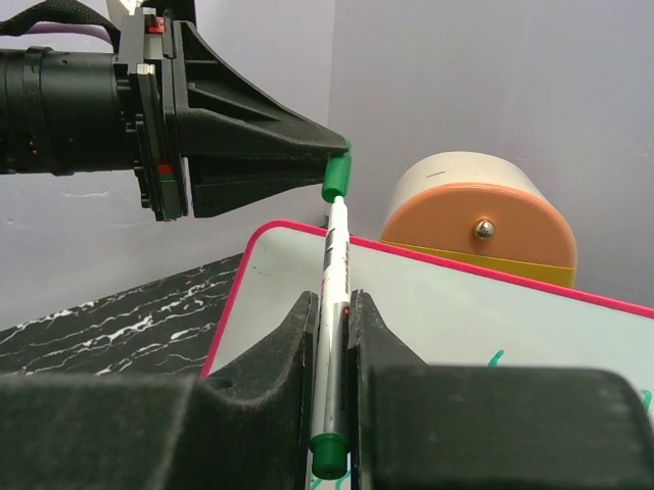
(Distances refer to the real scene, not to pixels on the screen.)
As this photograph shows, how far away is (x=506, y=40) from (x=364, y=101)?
29.0 centimetres

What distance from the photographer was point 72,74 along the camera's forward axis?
0.666 feet

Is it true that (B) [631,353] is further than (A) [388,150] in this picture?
No

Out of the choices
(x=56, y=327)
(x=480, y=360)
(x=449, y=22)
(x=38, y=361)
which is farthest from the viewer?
(x=449, y=22)

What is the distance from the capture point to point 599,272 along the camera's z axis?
1.970 ft

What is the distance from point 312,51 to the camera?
2.723ft

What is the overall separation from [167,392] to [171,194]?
19.5 centimetres

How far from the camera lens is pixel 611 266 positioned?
58.6cm

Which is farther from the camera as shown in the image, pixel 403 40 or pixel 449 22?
pixel 403 40

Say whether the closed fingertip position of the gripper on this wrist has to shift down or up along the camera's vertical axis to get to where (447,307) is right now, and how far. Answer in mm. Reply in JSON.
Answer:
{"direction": "down", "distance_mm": 22}

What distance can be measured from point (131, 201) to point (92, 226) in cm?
6.5

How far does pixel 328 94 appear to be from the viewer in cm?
89.6

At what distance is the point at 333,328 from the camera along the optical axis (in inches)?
4.45

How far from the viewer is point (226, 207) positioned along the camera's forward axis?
23.0 centimetres

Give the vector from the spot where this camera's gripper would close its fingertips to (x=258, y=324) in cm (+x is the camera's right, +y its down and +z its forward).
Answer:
(-5.2, 3.7, 17.1)

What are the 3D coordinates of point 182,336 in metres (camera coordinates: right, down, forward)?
(-0.191, 0.122, 0.602)

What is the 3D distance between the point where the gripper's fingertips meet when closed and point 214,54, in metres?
0.159

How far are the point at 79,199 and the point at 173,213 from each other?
0.515 m

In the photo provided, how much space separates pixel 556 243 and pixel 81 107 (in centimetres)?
43.9

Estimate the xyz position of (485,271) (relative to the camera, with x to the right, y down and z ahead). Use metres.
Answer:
(0.104, 0.017, 0.281)

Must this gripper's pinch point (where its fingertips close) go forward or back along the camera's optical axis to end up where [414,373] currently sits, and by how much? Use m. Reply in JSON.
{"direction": "back", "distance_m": 0.115}

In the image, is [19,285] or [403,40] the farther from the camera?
[403,40]

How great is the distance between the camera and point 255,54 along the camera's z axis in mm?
758

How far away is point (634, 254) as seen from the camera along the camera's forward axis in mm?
563

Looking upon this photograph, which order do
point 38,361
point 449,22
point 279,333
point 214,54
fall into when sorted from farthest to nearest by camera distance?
point 449,22 > point 38,361 > point 214,54 > point 279,333

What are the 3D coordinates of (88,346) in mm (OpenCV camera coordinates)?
(-299, 128, 576)

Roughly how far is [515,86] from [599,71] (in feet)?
0.367
